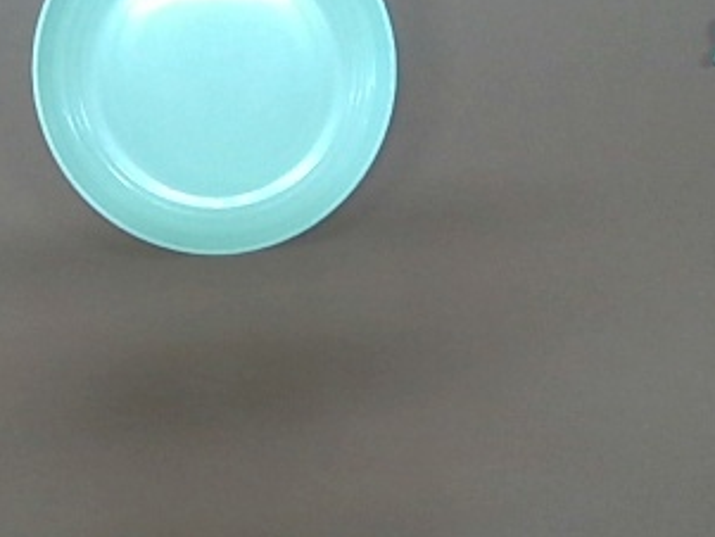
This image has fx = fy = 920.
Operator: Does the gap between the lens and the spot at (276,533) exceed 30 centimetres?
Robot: Yes.
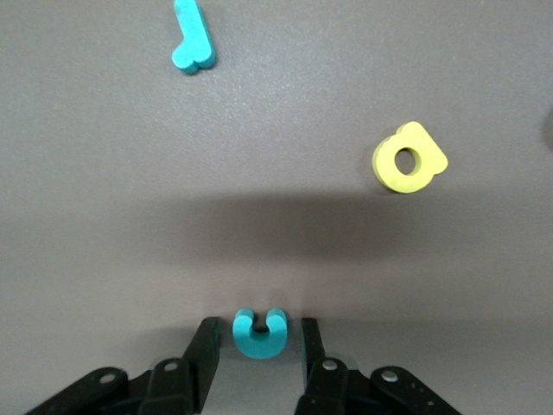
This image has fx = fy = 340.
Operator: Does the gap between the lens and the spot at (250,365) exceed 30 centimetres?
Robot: No.
